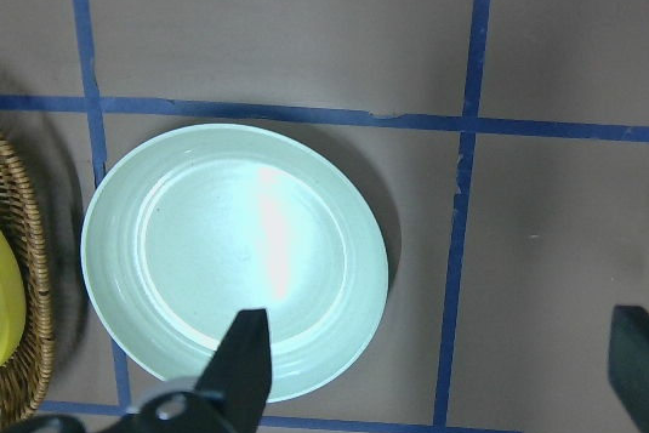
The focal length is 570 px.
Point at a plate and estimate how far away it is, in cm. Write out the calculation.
Location: (220, 220)
Endpoints: (84, 228), (386, 289)
Size in pixels = √((386 - 84)² + (289 - 228)²) = 308 px
Real size ≈ 19.5 cm
Depth = focal length · real size / size in pixels = 570 · 19.5 / 308 = 36.1 cm
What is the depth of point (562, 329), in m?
0.398
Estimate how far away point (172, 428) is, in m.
0.094
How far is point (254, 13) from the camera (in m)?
0.338
